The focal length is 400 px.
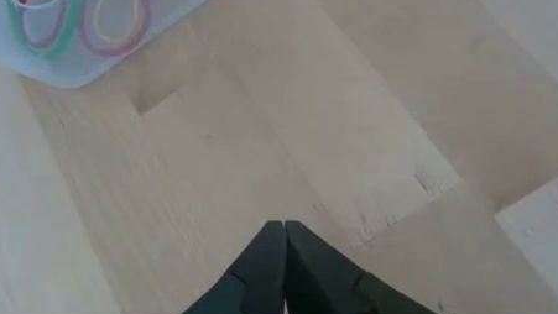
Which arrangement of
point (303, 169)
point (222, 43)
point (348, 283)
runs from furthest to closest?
point (222, 43) > point (303, 169) > point (348, 283)

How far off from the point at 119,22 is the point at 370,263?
159mm

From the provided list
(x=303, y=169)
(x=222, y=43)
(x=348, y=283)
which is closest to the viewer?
(x=348, y=283)

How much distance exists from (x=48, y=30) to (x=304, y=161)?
0.467 ft

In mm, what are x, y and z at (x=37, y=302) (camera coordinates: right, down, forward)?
(-107, 64, 167)

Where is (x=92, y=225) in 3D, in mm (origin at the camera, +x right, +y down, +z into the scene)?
(-83, 30, 172)

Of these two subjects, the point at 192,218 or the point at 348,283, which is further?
the point at 192,218

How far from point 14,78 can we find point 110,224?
101mm

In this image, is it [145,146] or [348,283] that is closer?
[348,283]

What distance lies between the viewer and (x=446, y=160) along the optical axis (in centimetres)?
15.2

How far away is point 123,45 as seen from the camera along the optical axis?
7.52 inches

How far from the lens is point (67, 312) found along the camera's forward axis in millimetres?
163

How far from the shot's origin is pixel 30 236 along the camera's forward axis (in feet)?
0.578

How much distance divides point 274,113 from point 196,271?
0.237ft

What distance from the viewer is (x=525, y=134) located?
0.490ft

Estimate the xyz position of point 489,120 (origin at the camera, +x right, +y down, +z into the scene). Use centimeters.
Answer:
(7.6, -1.3, 15.3)

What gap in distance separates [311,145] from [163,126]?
66 mm

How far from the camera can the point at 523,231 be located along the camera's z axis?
141 millimetres

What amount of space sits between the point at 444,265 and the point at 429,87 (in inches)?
2.62

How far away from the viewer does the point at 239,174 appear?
165 millimetres

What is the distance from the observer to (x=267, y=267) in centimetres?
7.5

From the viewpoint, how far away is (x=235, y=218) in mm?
161

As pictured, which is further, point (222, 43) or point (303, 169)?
point (222, 43)
